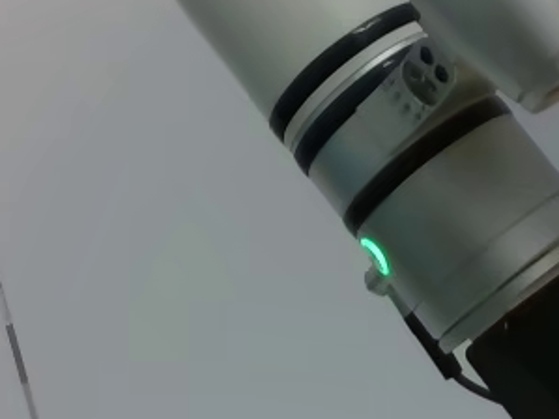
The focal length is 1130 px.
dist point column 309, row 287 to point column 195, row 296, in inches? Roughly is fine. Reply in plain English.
The actual distance between point column 309, row 287 and point column 195, row 296 is close to 4 inches.
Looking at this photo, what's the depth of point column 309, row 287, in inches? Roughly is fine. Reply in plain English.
Along the camera's viewing axis, point column 309, row 287 is 35 inches out.
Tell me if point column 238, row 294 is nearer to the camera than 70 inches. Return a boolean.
True
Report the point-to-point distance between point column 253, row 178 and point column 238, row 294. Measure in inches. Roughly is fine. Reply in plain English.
A straight line from point column 253, row 178 to point column 238, row 294 would be 4 inches long.
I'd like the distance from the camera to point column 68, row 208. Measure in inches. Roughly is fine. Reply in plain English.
Seen from the camera, point column 68, row 208 lies at a depth of 33 inches.
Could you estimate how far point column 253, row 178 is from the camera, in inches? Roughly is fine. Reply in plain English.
Measured from the camera, point column 253, row 178 is 35 inches away.
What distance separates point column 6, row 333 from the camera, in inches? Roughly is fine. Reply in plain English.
From where the picture was taken, point column 6, row 333 is about 32 inches away.
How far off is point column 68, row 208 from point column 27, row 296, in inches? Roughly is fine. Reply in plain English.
The segment joining point column 27, row 296 and point column 68, row 208 has a length of 3 inches.
